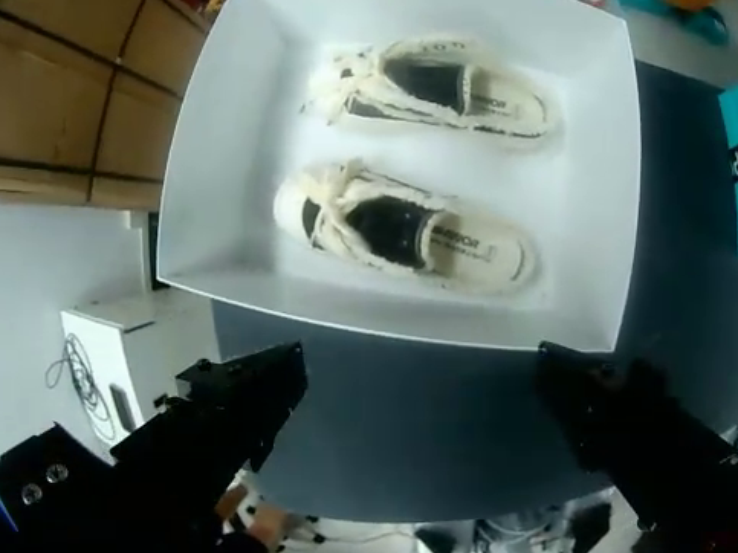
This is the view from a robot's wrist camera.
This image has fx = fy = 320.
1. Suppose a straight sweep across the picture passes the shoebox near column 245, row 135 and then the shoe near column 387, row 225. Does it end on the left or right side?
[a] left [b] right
[b] right
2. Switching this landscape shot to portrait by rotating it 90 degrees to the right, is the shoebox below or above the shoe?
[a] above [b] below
[a] above
